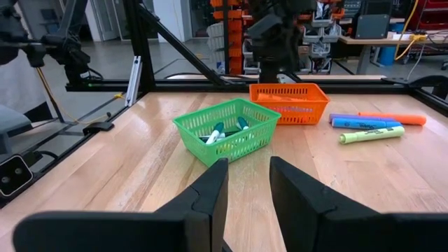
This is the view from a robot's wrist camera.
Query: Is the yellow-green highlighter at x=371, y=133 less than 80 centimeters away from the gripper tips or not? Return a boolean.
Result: true
